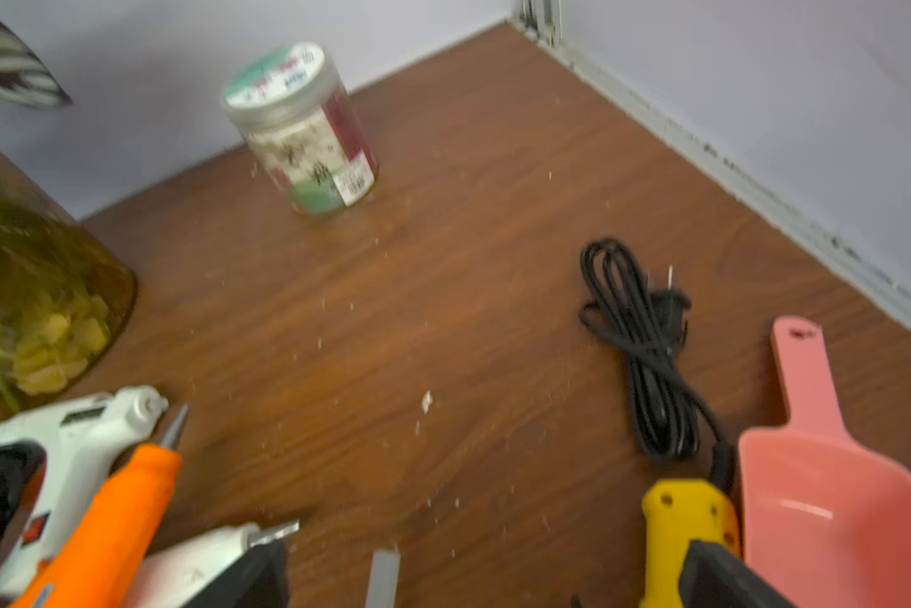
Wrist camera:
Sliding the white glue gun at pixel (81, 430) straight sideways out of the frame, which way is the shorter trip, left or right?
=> left
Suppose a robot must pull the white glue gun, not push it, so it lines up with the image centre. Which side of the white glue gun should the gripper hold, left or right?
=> right
